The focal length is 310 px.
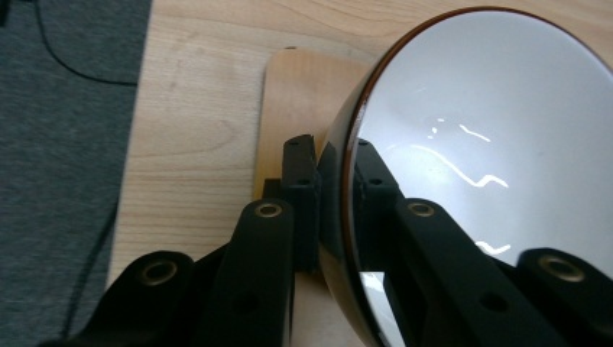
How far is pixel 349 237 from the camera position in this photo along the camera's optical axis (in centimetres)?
7.9

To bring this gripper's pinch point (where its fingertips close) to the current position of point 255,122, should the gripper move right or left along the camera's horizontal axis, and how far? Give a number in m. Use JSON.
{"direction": "left", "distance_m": 0.028}

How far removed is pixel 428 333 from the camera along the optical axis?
0.196 ft

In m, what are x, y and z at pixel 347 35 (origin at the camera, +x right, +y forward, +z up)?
(0.021, 0.160, 0.071)

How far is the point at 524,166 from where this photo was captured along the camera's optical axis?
0.155 meters

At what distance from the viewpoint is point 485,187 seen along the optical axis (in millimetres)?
160

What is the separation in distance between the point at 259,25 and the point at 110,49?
0.786 meters

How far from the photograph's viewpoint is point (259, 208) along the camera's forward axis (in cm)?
7.9

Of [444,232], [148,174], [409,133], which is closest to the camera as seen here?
[444,232]

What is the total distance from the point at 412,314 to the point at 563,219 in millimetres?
125

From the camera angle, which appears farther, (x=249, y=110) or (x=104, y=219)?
(x=104, y=219)

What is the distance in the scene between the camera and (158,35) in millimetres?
137

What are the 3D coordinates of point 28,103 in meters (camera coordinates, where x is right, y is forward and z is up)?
(-0.622, 0.696, 0.157)

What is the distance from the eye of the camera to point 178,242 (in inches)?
5.01

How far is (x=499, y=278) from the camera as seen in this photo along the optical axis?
0.056 metres

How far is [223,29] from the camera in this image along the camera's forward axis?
0.144 metres

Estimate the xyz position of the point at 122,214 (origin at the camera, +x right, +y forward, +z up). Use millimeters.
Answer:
(-73, 124, -16)

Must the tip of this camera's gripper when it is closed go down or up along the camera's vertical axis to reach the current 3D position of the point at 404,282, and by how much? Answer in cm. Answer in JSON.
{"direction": "down", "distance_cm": 3.0}

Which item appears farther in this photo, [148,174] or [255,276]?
[148,174]

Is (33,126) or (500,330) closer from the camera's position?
(500,330)

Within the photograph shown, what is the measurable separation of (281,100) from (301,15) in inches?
1.88

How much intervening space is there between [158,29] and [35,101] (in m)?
0.789

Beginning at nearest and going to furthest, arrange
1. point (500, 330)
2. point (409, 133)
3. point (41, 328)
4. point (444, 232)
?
point (500, 330)
point (444, 232)
point (409, 133)
point (41, 328)

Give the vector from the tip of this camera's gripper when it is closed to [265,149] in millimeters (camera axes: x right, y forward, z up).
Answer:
(-23, 31, 6)

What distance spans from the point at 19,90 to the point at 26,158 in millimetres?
156

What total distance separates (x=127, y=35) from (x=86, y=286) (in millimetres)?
594

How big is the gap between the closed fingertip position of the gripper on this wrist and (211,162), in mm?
53
